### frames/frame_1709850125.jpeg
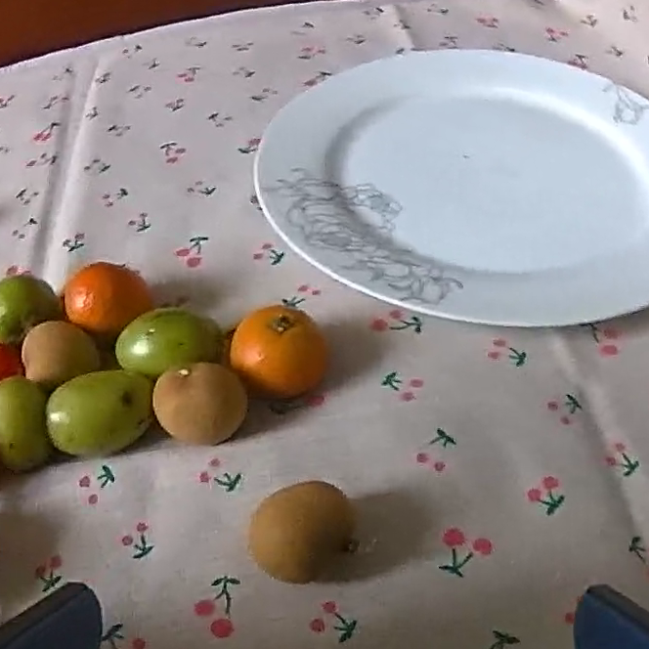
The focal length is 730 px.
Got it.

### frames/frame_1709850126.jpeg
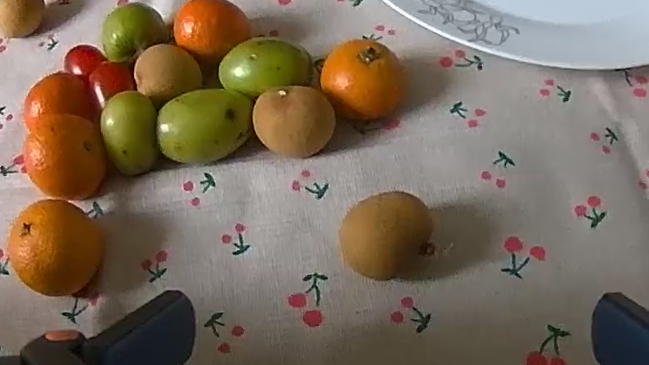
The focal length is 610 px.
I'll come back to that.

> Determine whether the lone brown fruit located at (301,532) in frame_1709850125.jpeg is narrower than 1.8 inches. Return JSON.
{"answer": true}
